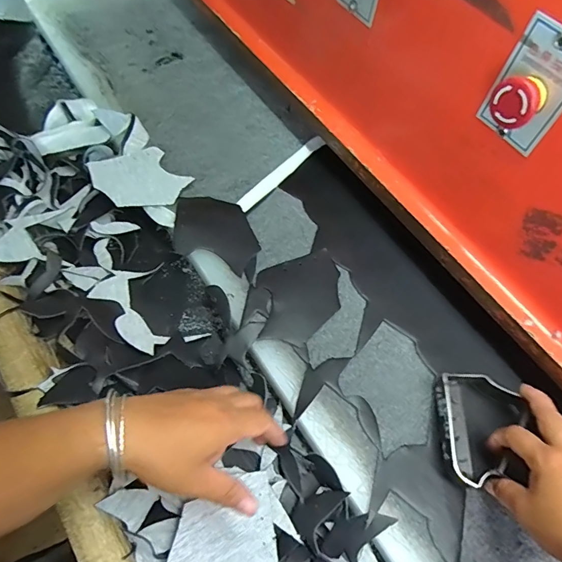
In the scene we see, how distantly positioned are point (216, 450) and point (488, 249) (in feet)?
1.126

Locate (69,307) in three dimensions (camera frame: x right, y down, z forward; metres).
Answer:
(-0.243, 0.030, 0.462)

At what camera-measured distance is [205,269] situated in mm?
498

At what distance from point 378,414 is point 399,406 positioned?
0.026 metres

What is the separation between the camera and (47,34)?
0.698 meters

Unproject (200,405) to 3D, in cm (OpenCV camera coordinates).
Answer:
(-6.4, 9.8, 31.5)

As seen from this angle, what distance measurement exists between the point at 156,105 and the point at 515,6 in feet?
1.617

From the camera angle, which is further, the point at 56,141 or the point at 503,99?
the point at 56,141

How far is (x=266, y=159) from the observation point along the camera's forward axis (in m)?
0.589

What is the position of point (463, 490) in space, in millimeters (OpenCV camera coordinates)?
(182, 210, 397)

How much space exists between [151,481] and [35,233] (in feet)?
1.196

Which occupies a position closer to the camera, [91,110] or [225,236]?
[225,236]

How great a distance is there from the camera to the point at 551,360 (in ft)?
1.324

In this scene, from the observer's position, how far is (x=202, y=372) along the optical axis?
1.509 feet

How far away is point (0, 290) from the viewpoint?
438 millimetres

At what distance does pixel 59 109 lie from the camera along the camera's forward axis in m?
0.594

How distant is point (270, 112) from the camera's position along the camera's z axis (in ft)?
2.150

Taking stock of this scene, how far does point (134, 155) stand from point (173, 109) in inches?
4.25

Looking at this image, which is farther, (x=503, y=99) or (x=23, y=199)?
(x=23, y=199)

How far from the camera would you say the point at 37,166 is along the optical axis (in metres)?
0.564

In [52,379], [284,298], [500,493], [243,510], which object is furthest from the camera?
[284,298]

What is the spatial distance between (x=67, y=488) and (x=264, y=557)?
0.186m

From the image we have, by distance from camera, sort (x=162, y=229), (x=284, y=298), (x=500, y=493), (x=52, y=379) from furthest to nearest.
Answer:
1. (x=162, y=229)
2. (x=284, y=298)
3. (x=52, y=379)
4. (x=500, y=493)
